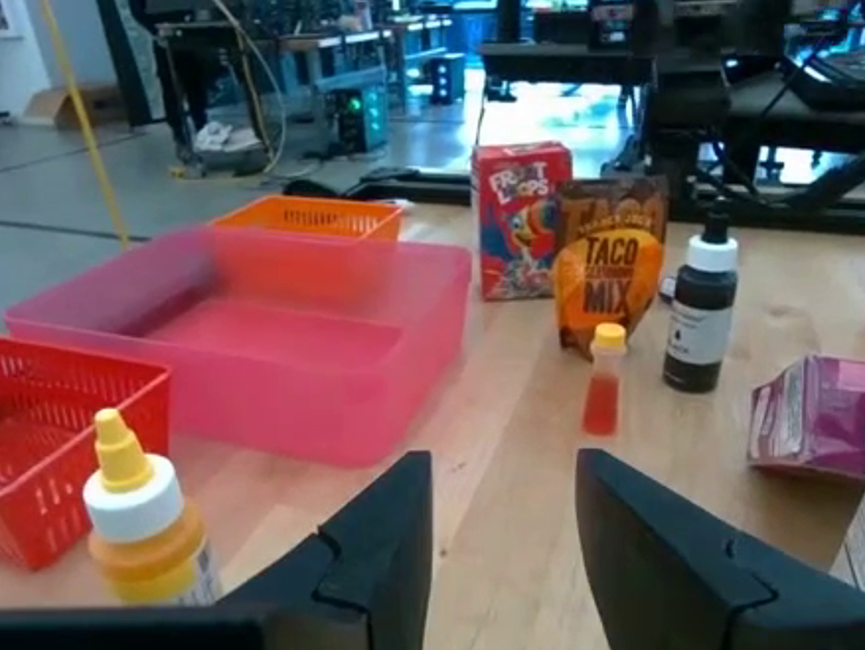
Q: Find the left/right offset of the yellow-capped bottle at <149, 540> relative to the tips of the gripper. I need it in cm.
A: 10.1 centimetres to the left.
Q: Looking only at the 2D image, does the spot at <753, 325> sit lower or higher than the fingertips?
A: Higher.
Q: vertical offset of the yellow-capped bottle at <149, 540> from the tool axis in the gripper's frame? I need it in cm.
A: 6.4 centimetres down.
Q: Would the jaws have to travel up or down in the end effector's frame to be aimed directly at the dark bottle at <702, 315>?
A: Down.
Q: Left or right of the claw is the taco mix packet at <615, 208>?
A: Right.
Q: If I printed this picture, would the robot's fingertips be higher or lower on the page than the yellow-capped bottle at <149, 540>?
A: Higher.
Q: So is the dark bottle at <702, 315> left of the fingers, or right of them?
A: Right.
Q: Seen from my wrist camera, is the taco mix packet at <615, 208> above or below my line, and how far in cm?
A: 0.7 centimetres up.
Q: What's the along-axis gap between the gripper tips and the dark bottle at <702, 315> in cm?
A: 27.0 centimetres.
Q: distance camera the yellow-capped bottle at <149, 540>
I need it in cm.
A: 19.6 centimetres.
